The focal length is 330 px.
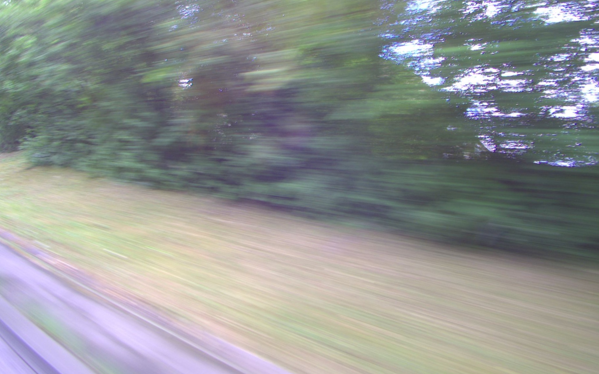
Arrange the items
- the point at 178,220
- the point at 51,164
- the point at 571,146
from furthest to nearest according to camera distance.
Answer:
the point at 51,164 > the point at 178,220 > the point at 571,146

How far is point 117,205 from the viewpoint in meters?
7.09

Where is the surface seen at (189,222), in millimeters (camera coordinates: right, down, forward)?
(-1935, 603, 5704)

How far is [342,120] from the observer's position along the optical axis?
5.90 metres

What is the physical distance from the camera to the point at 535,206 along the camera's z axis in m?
3.99

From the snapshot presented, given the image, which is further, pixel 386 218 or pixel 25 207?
pixel 25 207

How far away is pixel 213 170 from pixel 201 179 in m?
1.18

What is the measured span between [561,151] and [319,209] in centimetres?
315

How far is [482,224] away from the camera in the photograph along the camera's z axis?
3.81 metres

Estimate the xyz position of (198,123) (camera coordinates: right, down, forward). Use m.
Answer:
(-1.80, -1.09, 5.86)

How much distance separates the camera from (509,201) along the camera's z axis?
3892 millimetres

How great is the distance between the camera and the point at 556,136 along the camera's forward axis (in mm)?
3275

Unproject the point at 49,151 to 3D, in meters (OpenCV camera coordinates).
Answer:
(-10.01, -1.35, 13.16)

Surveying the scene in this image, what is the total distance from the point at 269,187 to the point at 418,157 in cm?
266

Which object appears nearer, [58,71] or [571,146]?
[571,146]

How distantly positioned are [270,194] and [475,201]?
323 cm

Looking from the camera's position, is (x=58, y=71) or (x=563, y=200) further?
(x=58, y=71)

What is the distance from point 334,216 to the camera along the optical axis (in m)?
5.28

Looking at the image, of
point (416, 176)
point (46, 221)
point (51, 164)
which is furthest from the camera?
point (51, 164)

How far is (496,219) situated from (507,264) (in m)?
0.52

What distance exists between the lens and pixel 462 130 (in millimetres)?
3531

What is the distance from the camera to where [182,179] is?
24.7 ft

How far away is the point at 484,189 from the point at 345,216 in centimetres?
201
